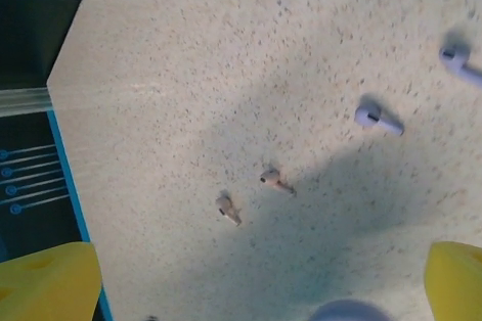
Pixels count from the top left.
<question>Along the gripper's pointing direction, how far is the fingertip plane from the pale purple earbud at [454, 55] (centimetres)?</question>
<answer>About 13.5 centimetres along the axis.</answer>
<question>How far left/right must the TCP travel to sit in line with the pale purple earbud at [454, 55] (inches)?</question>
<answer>Should be 4.1 inches to the right.</answer>
